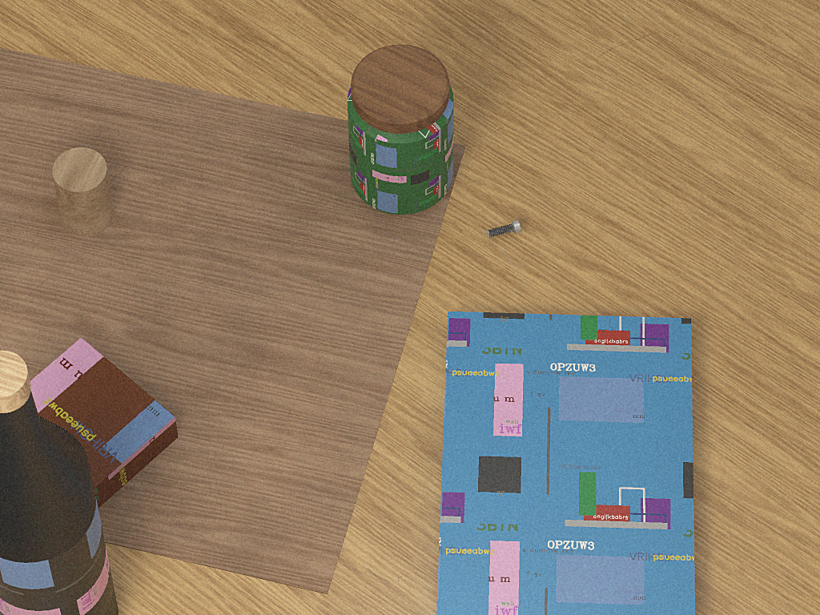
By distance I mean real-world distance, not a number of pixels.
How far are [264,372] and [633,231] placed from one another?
27.4cm

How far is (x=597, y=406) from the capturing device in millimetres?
1953

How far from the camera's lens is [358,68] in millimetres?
1982

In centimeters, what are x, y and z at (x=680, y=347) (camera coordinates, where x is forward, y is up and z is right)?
(197.7, -2.6, 17.9)

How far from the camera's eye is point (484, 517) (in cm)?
191.0

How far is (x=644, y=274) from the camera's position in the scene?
79.78 inches

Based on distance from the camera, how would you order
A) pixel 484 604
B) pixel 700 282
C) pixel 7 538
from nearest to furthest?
1. pixel 7 538
2. pixel 484 604
3. pixel 700 282

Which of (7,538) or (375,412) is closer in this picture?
(7,538)

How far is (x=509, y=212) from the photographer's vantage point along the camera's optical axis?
6.739 feet

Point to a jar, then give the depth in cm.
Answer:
(400, 130), 196.6 cm

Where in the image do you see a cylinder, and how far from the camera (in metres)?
(83, 191), 2.000 metres

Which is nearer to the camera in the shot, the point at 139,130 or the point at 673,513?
the point at 673,513

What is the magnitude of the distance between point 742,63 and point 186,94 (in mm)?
395

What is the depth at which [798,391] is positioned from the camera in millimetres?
1976

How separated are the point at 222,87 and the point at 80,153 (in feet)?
0.463

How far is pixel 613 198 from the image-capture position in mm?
2059

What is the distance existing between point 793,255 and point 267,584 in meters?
0.431

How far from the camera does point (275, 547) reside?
75.44 inches

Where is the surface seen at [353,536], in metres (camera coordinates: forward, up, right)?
(1.921, -0.147, -0.036)
